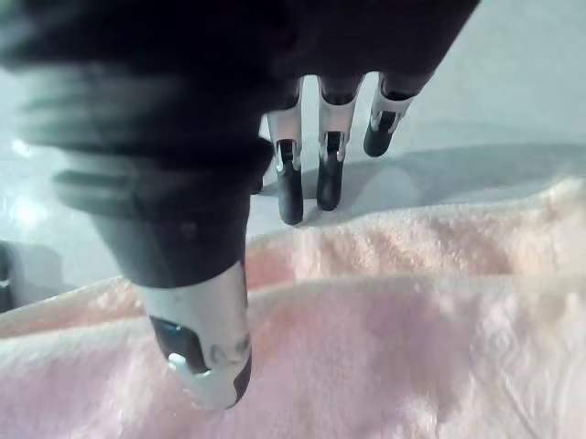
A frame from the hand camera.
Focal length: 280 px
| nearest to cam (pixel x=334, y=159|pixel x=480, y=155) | Pixel x=334, y=159. |
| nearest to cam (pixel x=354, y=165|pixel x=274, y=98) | Pixel x=274, y=98. |
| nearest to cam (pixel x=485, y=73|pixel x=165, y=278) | Pixel x=165, y=278. |
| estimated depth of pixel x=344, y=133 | 134 mm. |
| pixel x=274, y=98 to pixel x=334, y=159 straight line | 92 mm. |
